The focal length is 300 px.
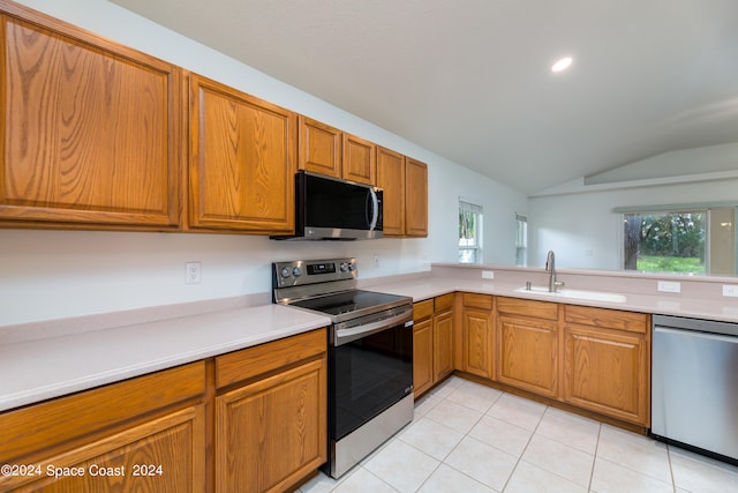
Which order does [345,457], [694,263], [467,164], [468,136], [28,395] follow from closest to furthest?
[28,395] < [345,457] < [468,136] < [467,164] < [694,263]

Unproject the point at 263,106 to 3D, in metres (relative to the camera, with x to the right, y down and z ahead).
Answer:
(-0.59, -0.78, 1.67)

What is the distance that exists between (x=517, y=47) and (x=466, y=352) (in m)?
2.42

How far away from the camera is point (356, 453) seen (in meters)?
1.69

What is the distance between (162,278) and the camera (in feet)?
5.13

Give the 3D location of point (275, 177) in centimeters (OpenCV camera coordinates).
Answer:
(-54, -40, 172)

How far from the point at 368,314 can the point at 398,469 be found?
0.88 m

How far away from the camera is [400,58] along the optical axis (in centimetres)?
200

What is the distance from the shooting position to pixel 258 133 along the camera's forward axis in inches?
64.9

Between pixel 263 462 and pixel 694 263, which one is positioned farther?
pixel 694 263

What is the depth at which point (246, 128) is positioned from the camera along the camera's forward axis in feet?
5.24

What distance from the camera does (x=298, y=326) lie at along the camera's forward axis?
4.74ft

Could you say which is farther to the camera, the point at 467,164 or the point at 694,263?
the point at 694,263

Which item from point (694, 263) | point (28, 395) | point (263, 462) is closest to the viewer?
point (28, 395)

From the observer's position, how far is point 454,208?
405 cm

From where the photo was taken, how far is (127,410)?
971 mm

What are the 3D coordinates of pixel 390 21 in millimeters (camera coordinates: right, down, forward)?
(122, -1281, 1694)

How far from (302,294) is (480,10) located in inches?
81.1

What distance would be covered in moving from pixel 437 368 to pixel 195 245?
2.06 meters

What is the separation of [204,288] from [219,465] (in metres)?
0.90

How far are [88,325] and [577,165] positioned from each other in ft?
20.7

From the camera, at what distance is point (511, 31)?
6.22 feet

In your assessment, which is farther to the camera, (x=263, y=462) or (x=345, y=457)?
(x=345, y=457)
